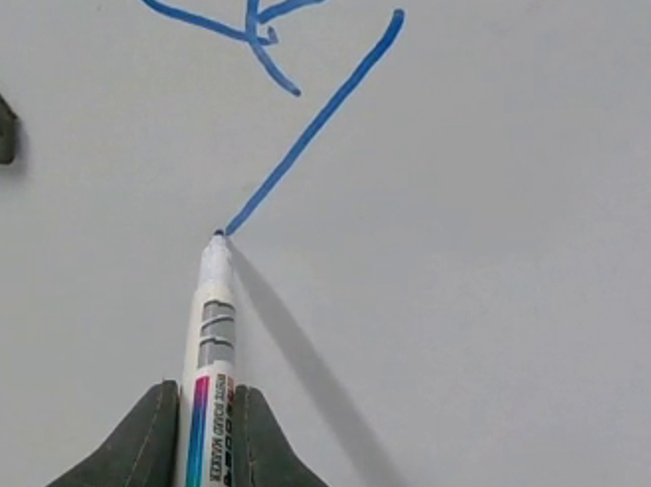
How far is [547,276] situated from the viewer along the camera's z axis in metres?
0.190

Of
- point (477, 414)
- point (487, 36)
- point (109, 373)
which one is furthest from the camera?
point (109, 373)

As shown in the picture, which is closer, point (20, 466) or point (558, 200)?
point (558, 200)

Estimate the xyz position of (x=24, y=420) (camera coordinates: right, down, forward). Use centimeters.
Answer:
(-9.7, 5.7, 23.8)

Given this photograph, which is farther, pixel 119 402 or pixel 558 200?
pixel 119 402

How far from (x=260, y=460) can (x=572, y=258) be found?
0.108m

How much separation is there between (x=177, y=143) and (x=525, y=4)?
0.087 m

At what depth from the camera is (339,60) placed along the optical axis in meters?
0.186

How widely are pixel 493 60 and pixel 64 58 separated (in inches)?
4.17

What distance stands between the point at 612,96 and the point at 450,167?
0.036 m

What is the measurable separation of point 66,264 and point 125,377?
38 millimetres

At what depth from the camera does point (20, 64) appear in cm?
20.2

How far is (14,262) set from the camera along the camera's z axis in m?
0.222

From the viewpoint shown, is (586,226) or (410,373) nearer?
(586,226)

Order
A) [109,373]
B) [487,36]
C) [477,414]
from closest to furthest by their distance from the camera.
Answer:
[487,36]
[477,414]
[109,373]

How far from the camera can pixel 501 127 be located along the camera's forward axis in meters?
0.182

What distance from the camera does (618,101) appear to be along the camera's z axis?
0.176 meters

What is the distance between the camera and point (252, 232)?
0.668ft

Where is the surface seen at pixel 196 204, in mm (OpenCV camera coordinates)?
(-34, -10, 205)

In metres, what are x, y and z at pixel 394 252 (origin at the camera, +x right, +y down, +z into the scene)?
(0.017, 0.003, 0.197)

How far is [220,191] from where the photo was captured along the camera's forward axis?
0.663 feet

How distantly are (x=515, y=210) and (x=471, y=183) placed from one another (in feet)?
0.039

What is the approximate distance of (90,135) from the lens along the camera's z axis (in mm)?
205
